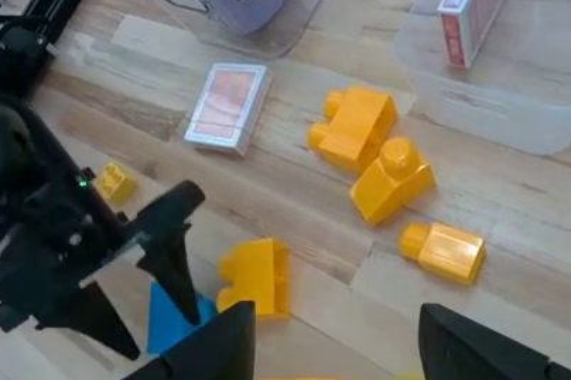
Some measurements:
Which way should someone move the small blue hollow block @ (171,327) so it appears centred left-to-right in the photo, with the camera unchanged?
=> Right
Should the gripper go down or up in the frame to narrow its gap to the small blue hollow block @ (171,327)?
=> Down
